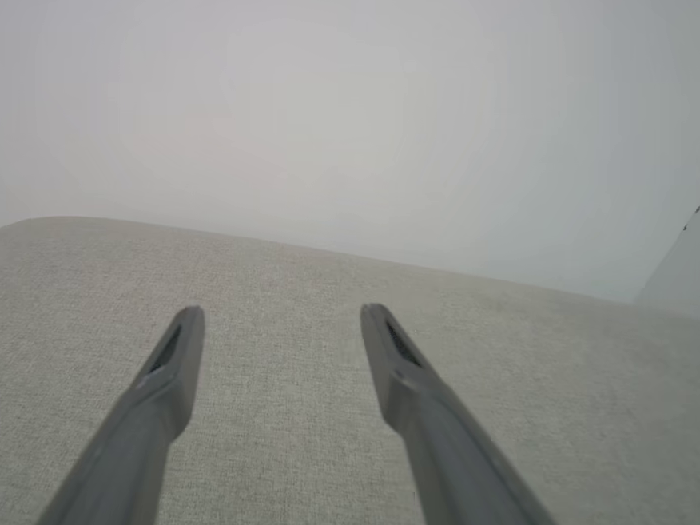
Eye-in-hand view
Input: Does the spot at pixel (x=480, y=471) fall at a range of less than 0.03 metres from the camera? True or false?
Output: False.
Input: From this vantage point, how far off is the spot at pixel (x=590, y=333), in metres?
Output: Around 0.451 metres.
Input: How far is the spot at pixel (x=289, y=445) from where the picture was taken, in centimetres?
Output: Around 23.7 centimetres.
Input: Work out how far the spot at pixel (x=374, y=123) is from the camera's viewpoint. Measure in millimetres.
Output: Around 599 millimetres.
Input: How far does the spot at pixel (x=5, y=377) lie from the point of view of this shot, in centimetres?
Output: Around 22.5 centimetres.
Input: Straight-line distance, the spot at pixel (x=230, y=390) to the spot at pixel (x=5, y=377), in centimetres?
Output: Around 14.8 centimetres.
